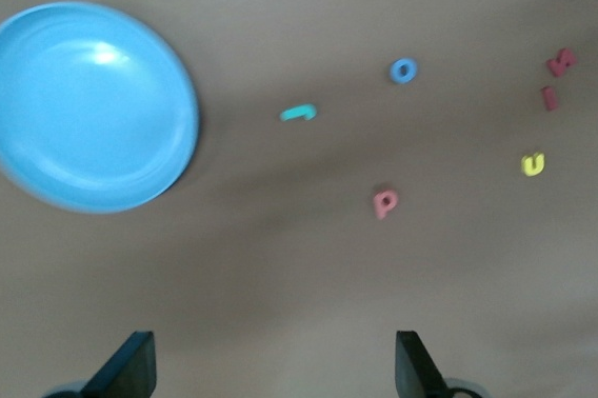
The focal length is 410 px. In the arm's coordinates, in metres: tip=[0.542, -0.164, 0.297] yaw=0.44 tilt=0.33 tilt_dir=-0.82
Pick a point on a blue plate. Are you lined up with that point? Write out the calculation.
Blue plate: at (84, 106)
Where the gripper would land: (262, 137)
Error right in the image ≈ -0.171 m
Error up in the image ≈ 0.044 m
Image right, in the arm's axes = (cos(yaw), sin(yaw)) = (cos(0.44), sin(0.44)) = (0.905, 0.426)
Image up, in the arm's axes = (-sin(yaw), cos(yaw)) = (-0.426, 0.905)
Move = error right * image right + error up * image up = -0.171 * (0.905, 0.426) + 0.044 * (-0.426, 0.905) = (-0.173, -0.033) m
New position = tip + move = (0.542, -0.164) + (-0.173, -0.033) = (0.369, -0.197) m
Length of the move = sqrt((-0.173)^2 + (-0.033)^2) = 0.176 m
Lined up (within 0.02 m)? 0.176 >= 0.02, so no
